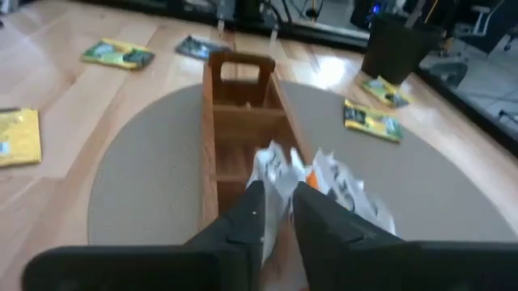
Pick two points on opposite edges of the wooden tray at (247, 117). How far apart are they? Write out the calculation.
Physical size ≈ 7.5 cm
Opposite edges: (201, 139), (300, 141)
Size in the image = √((300 - 201)² + (141 - 139)²) = 99 px
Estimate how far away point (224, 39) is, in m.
0.478
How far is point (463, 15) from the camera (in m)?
3.754
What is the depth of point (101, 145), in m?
0.226
